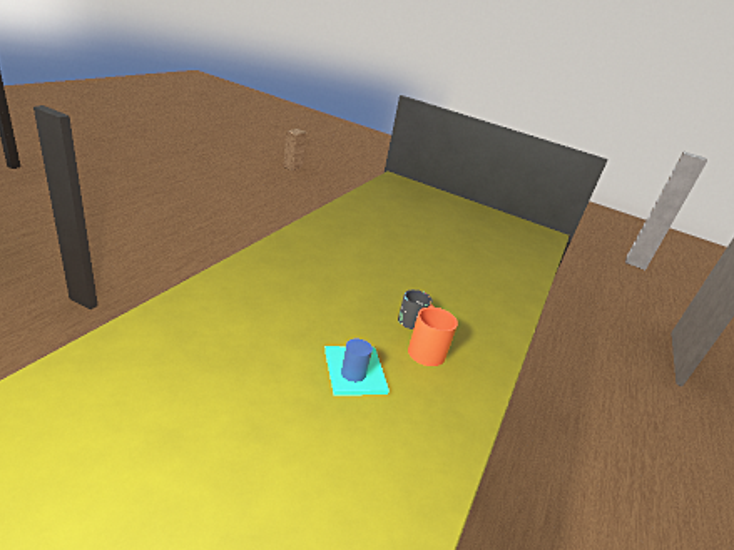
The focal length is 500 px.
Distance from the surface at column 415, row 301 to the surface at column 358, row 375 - 249 mm
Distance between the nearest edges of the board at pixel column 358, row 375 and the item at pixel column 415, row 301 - 103 mm
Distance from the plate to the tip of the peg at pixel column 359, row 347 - 54 mm
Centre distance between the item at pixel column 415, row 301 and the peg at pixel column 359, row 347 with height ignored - 213 mm
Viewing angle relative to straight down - 60°
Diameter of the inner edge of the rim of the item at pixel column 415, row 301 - 47 mm
